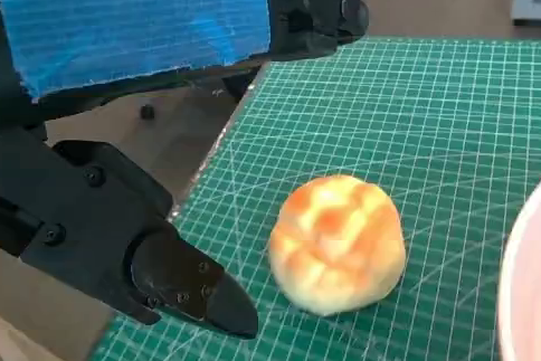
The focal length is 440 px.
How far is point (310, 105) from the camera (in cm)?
36.7
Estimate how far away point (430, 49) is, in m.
0.37
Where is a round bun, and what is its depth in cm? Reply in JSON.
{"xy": [335, 245], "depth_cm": 22.6}
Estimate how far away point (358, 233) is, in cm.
22.7
